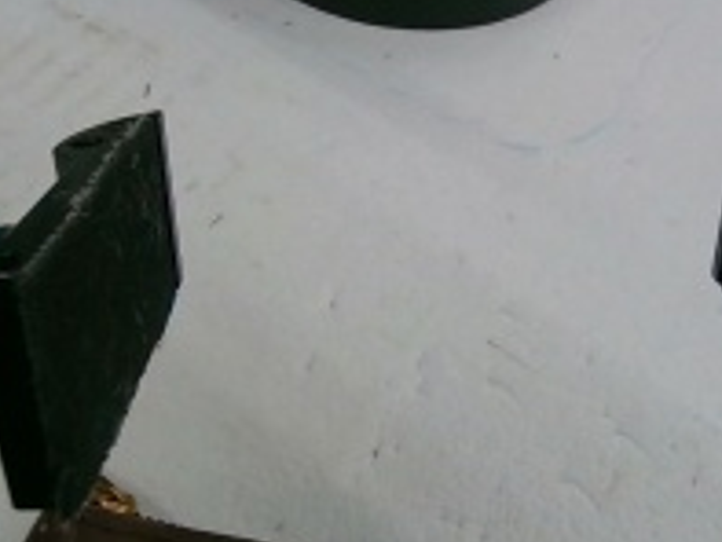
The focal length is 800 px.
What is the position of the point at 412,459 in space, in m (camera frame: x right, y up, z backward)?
(0.012, -0.044, -0.192)

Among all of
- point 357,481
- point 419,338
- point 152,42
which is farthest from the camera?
point 152,42

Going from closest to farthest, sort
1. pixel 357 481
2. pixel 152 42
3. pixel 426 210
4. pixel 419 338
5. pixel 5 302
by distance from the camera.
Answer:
pixel 5 302, pixel 357 481, pixel 419 338, pixel 426 210, pixel 152 42

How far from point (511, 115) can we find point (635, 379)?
0.095m

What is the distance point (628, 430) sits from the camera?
198 mm

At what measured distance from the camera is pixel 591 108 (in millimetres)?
260

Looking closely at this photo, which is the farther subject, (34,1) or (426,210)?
(34,1)

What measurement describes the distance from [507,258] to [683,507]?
7.7 cm

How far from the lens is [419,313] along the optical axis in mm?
213

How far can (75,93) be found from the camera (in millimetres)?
250

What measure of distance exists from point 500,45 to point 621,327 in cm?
11.4

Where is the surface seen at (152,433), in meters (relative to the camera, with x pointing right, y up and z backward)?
(-0.049, -0.038, -0.192)

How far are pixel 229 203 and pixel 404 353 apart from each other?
68 millimetres

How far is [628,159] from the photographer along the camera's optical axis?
9.79 inches

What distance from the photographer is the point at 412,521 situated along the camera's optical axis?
0.604ft

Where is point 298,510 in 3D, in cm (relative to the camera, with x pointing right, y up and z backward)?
(-1.4, -5.3, -18.4)

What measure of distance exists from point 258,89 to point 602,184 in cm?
11.3

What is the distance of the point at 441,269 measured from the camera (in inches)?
8.72

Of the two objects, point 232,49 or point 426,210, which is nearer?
point 426,210

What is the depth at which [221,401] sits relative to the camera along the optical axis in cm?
19.7

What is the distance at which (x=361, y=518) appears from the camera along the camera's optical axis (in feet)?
0.604

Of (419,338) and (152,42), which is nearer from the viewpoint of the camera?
(419,338)
